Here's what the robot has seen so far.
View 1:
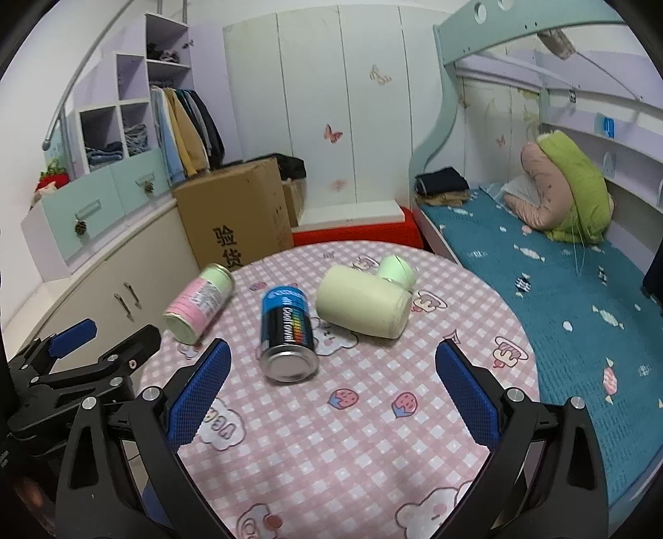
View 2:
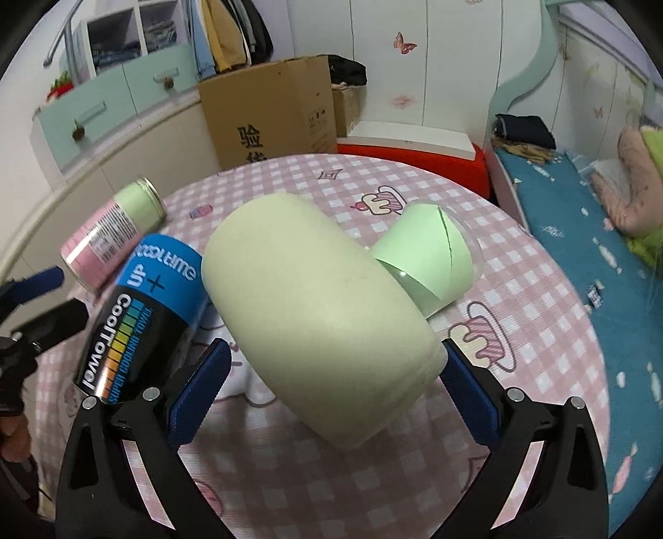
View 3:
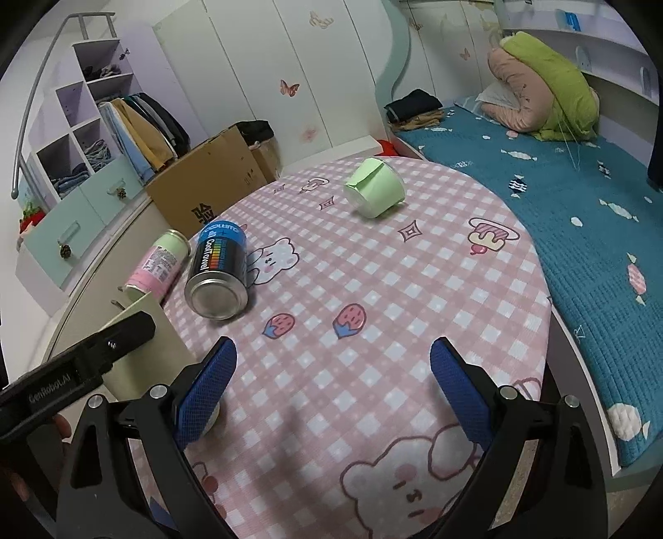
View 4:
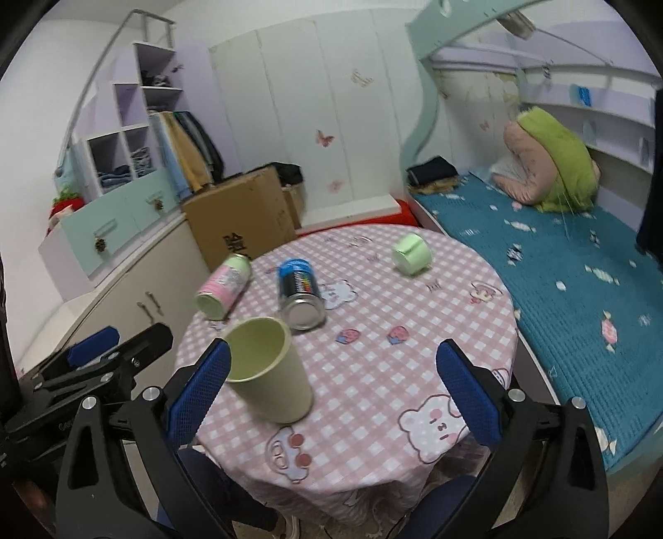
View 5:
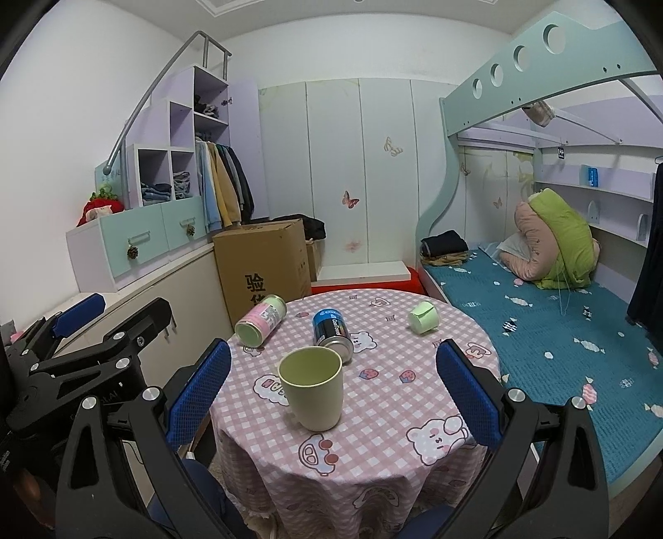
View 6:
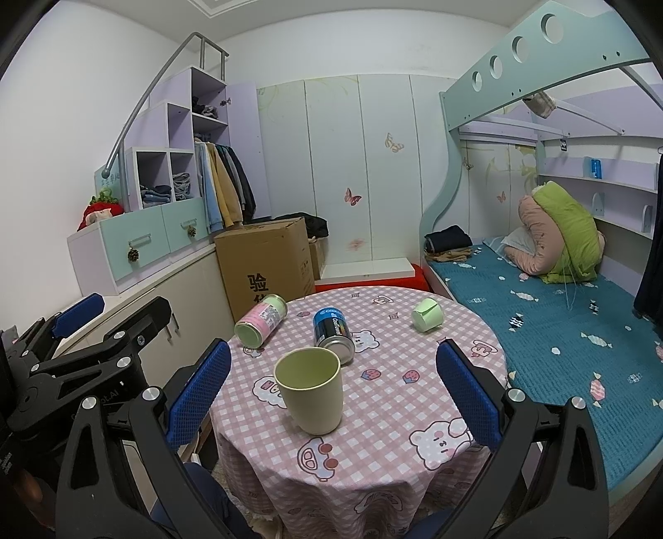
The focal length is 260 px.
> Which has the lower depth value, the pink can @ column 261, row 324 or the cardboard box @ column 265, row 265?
pink can
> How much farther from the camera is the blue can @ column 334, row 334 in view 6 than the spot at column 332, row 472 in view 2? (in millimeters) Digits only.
317
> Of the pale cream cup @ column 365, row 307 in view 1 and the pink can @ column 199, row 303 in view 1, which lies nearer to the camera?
pale cream cup
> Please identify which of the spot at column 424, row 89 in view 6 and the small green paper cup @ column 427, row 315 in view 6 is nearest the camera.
small green paper cup @ column 427, row 315 in view 6
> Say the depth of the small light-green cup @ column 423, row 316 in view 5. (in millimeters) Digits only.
484
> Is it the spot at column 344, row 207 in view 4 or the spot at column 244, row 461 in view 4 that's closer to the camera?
spot at column 244, row 461 in view 4
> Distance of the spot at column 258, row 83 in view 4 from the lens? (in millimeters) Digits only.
1369
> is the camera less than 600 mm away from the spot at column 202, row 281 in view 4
no
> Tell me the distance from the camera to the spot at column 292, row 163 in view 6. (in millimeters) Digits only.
1785
